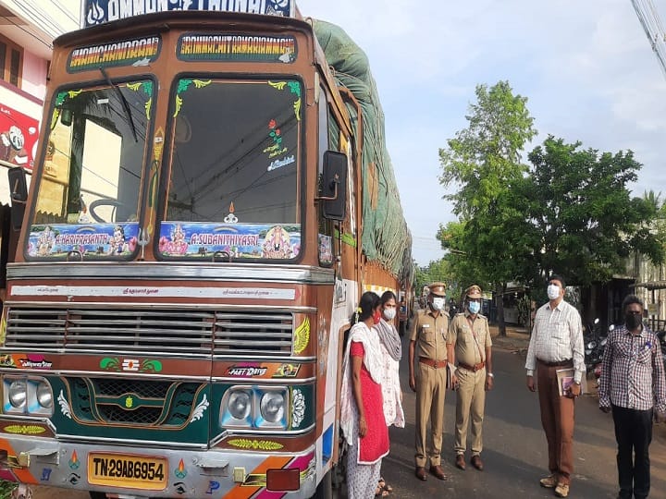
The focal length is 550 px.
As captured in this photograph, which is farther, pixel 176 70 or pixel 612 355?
pixel 612 355

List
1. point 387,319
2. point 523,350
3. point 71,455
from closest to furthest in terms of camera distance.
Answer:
point 71,455
point 387,319
point 523,350

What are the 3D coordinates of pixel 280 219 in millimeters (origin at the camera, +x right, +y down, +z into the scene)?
(-288, -165, 3045)

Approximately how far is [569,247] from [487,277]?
4.28m

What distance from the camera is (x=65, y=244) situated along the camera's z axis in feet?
10.4

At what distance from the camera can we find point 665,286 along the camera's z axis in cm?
1188

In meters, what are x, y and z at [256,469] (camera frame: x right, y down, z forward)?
(-0.38, 1.11, 2.78)

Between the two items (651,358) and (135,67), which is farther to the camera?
(651,358)

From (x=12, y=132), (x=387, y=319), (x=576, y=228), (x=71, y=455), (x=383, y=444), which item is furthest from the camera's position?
(x=576, y=228)

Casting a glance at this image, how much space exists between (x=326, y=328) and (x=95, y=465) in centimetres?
141

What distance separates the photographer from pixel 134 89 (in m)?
3.25

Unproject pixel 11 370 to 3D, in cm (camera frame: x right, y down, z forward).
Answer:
(-177, 66, 304)

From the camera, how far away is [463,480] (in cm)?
501

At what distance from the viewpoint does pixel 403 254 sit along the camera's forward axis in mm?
11859

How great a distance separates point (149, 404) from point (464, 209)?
2286 centimetres

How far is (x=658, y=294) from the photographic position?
60.0 feet

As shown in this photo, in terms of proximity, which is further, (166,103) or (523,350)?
(523,350)

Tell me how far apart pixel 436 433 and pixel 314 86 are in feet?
11.3

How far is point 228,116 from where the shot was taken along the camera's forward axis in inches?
125

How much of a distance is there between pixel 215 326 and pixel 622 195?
12530mm

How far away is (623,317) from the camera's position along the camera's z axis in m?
4.41

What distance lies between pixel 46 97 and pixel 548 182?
514 inches

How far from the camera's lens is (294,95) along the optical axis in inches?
125
